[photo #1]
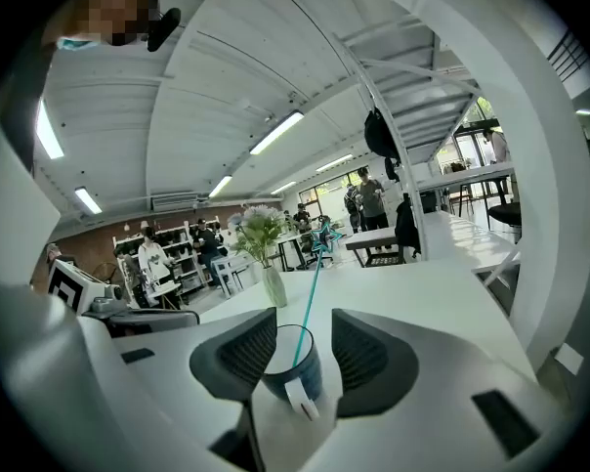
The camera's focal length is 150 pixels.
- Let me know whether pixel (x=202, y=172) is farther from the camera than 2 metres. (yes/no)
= Yes.
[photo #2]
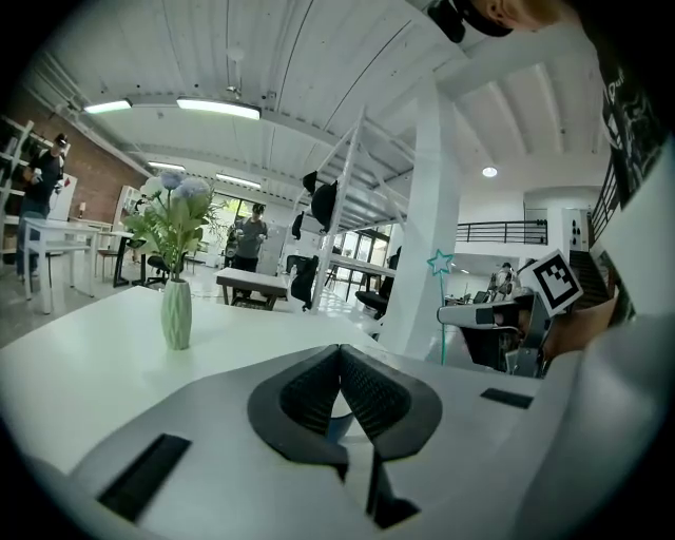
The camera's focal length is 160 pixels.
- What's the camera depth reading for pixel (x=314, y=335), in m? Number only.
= 0.46
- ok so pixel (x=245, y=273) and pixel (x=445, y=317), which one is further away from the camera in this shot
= pixel (x=245, y=273)
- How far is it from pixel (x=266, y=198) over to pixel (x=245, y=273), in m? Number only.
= 4.02
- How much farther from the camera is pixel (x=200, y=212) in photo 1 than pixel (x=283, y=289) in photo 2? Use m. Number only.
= 3.05
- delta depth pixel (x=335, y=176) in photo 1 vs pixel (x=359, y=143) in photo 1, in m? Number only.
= 0.89
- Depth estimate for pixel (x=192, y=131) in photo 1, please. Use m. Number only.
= 1.97
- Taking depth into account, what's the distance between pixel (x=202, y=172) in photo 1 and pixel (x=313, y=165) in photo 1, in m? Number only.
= 3.46
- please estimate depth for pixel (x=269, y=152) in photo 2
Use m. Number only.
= 2.97
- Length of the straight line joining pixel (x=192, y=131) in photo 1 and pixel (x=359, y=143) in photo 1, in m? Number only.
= 4.40
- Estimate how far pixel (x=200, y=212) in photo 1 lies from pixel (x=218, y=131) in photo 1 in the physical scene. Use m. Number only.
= 3.10
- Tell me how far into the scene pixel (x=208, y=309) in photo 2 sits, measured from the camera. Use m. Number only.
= 0.41
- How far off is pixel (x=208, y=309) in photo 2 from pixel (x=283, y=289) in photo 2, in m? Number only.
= 1.09
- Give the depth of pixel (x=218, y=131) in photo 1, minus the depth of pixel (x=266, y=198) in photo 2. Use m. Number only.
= -2.43
